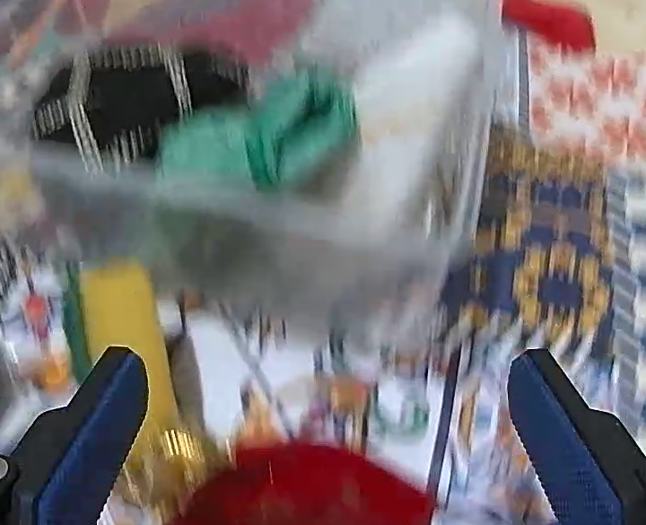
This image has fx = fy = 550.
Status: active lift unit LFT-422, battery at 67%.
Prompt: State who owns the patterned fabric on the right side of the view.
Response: Can't tell from the photo.

Prompt: Is it the case that the green cloth at pixel (278, 144) lies farther from the camera than the spot at pixel (583, 365)? True or false?
Response: False

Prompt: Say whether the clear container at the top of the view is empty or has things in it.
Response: The clear container has things in it.

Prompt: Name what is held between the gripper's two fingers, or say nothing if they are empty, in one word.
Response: Nothing

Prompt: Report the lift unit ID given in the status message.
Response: LFT-422

